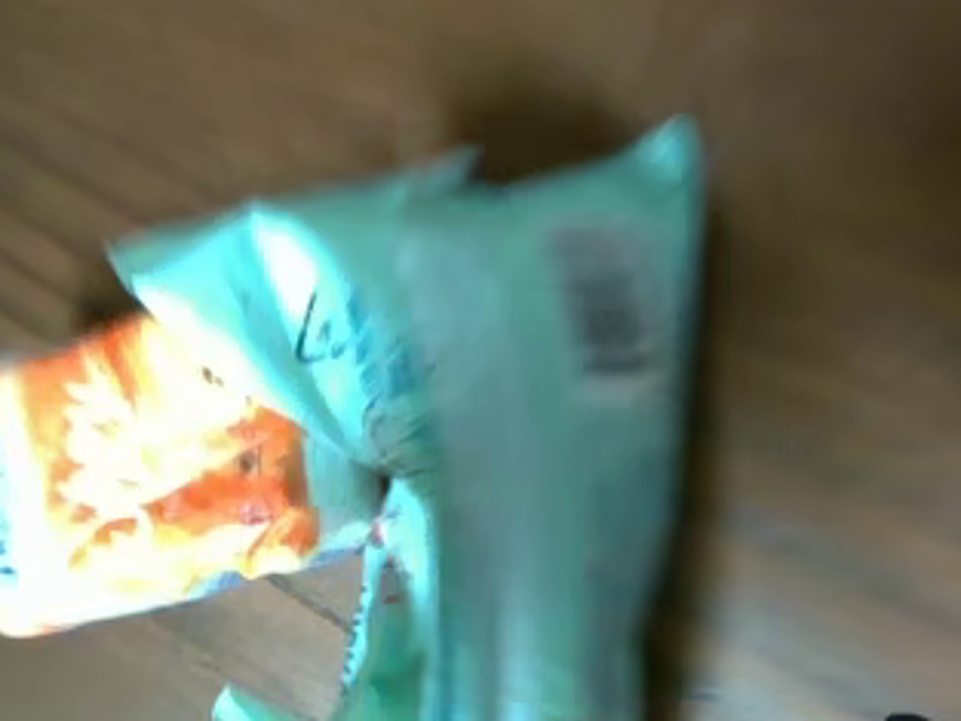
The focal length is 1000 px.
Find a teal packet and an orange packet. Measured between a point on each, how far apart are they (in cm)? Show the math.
Teal packet: pixel (459, 320), depth ≈ 12.3 cm
Orange packet: pixel (164, 495), depth ≈ 15.1 cm
Gap across the image ≈ 4.8 cm
Depth gap = 15.1 − 12.3 = 2.8 cm
Distance = √(gap across the image² + depth gap²) = √(4.8² + 2.8²) = 5.6 cm
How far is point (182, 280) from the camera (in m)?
0.13
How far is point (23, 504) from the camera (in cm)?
16.6
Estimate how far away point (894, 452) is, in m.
0.14
